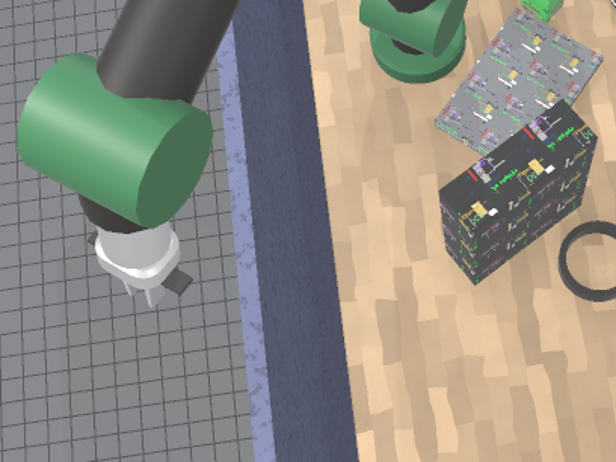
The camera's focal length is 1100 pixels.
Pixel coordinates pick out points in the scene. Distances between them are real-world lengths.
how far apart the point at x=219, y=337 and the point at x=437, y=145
0.98 metres.

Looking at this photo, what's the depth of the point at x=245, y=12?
1.30 metres.

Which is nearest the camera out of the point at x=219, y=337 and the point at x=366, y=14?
The point at x=366, y=14.

